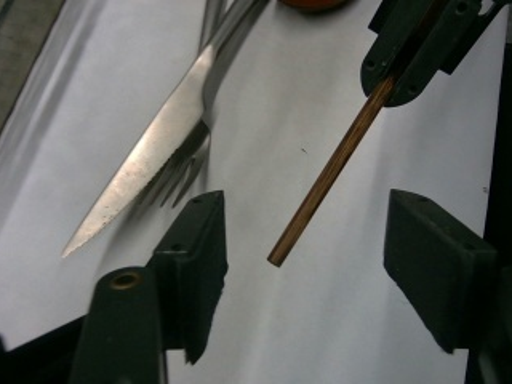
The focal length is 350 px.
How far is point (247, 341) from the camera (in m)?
0.16
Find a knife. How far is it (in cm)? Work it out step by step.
Position in the image: (180, 114)
Endpoints: (153, 120), (182, 140)
Size in pixels = √((182 - 153)² + (140 - 120)²) = 35 px
Physical size ≈ 1.8 cm
Distance = focal length × physical size / size in pixels = 350 × 1.8 / 35 = 18.0 cm
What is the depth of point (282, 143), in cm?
19.0
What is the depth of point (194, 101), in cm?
18.3
